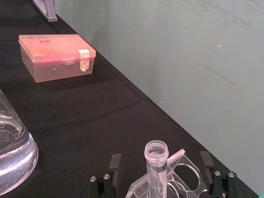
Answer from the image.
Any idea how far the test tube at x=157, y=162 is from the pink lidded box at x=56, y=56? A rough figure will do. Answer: 285 millimetres
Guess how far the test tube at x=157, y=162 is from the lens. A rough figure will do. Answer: 142 millimetres
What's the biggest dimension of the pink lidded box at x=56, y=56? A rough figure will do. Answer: 137 millimetres
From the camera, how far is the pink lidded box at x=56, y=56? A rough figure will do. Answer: 338 millimetres
